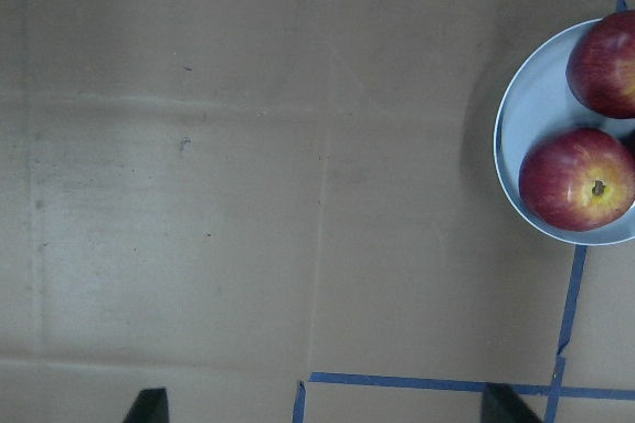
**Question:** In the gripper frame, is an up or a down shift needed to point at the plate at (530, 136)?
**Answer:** up

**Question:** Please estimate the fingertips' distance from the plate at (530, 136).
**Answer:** around 35.5 centimeters

